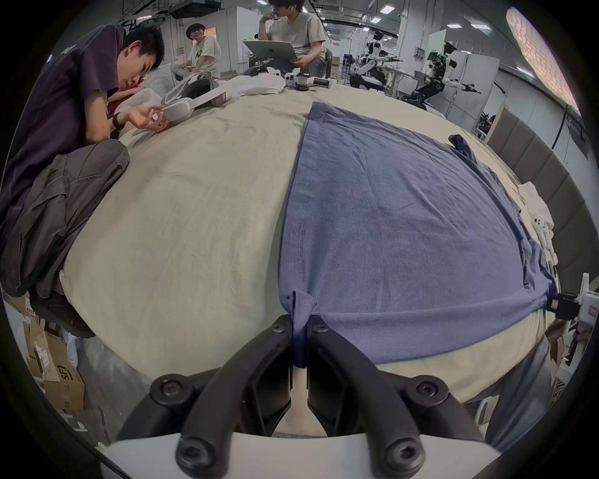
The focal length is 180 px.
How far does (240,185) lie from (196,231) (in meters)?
0.078

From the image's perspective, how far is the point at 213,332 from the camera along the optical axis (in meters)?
0.115

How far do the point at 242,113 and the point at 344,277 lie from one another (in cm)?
43.0

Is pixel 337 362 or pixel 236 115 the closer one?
pixel 337 362

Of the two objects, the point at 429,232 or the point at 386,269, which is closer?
the point at 386,269

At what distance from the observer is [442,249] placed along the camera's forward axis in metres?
0.164

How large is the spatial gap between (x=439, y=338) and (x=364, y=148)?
29.0 cm

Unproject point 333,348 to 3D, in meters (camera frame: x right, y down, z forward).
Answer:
(0.015, 0.049, 0.070)

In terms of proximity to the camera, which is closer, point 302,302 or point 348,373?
point 348,373

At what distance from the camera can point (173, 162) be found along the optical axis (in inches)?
9.37

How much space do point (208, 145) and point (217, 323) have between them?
0.292 meters

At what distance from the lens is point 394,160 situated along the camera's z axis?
0.252 meters

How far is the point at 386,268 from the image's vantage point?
150mm

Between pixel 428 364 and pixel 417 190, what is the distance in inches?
8.85

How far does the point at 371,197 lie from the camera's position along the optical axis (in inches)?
7.82

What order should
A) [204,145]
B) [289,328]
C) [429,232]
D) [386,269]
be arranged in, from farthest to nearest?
1. [204,145]
2. [429,232]
3. [386,269]
4. [289,328]

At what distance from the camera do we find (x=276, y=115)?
333 millimetres

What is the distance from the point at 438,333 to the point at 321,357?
12.9 cm

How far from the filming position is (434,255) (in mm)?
160

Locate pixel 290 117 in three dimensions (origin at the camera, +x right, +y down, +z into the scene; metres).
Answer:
(-0.021, -0.267, 0.325)

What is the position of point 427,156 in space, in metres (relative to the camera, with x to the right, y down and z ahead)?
(0.275, -0.181, 0.288)

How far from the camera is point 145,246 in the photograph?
0.151m

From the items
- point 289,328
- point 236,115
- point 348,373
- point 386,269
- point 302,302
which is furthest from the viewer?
point 236,115
